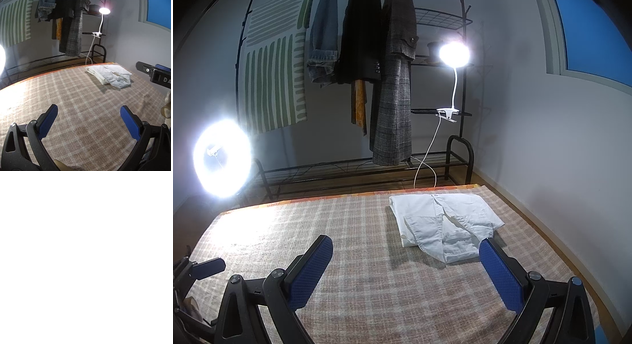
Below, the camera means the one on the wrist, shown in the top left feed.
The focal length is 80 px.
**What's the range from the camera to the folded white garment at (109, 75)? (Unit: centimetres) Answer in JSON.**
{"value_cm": 47.1}

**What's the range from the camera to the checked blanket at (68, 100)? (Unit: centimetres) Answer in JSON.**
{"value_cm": 33.9}

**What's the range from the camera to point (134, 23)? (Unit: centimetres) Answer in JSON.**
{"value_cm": 78.6}

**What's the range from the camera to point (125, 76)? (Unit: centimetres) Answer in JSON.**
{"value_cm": 48.7}

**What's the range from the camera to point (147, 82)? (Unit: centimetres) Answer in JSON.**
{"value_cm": 51.7}

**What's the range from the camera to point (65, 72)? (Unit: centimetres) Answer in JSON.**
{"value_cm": 51.8}

